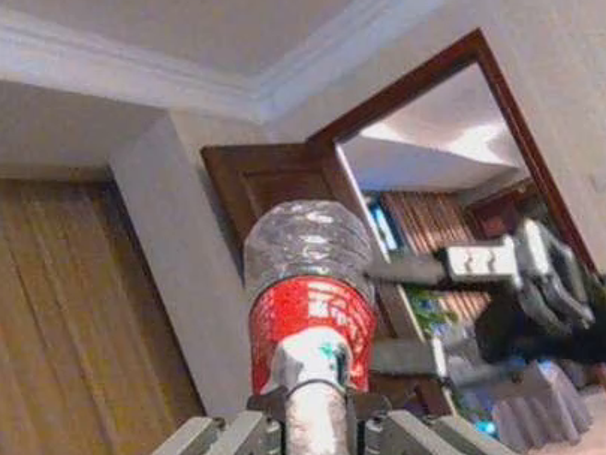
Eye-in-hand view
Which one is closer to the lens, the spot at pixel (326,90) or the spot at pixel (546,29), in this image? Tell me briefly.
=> The spot at pixel (546,29) sits closer.
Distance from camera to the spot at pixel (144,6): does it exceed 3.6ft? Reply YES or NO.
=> YES
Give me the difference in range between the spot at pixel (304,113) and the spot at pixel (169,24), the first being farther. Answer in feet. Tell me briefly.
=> My estimate is 1.9ft.
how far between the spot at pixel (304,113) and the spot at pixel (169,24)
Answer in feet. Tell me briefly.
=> roughly 2.6ft
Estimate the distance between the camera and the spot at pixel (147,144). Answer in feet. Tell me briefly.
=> Close to 8.1ft.
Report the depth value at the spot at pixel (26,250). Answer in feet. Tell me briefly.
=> The spot at pixel (26,250) sits about 8.1ft away.
